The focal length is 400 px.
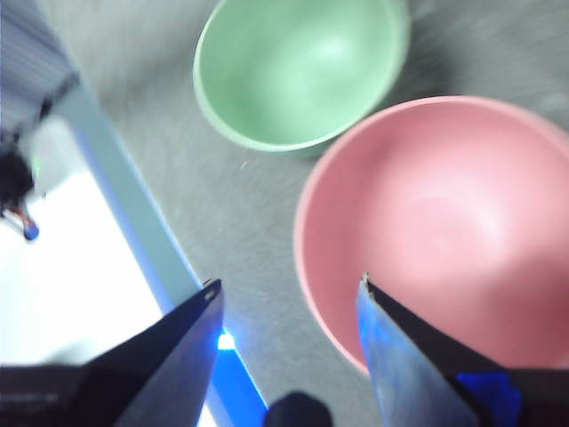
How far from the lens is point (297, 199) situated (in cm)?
32.9

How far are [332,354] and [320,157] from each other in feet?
0.506

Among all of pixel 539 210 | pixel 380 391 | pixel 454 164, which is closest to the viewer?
pixel 380 391

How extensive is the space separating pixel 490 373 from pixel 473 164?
23.2cm

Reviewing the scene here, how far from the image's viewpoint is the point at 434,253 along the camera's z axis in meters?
0.279

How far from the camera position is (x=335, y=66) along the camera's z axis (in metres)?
0.334

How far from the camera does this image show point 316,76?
0.338m

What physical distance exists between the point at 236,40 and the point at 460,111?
0.186 metres

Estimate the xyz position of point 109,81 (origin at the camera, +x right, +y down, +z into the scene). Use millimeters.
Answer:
(-190, -137, 421)

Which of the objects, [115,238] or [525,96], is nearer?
[525,96]

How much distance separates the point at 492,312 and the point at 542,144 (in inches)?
3.98

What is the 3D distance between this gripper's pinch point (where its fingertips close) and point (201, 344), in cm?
4.8

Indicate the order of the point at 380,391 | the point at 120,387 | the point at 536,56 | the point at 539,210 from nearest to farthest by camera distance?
the point at 120,387, the point at 380,391, the point at 539,210, the point at 536,56

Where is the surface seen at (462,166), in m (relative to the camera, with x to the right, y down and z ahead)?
(0.115, -0.031, 0.270)

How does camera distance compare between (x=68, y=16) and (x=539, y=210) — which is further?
(x=68, y=16)

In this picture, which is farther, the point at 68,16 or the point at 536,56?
the point at 68,16

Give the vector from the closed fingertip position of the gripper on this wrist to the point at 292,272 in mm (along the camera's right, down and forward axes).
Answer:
(0, 22, 184)

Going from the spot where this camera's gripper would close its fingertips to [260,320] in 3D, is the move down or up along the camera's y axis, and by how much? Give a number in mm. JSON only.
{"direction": "down", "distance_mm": 60}

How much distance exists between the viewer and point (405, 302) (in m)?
0.269

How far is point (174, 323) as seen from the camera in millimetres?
87

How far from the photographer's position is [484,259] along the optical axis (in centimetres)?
26.6

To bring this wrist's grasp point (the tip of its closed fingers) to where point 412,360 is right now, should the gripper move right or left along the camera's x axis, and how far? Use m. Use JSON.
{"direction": "right", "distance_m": 0.024}

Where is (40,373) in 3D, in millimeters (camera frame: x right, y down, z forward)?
(-36, 23, 57)

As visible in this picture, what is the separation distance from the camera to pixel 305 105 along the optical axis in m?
0.335

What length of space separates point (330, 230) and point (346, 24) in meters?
0.177

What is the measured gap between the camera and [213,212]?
1.151 feet

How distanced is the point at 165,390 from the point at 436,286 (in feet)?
0.784
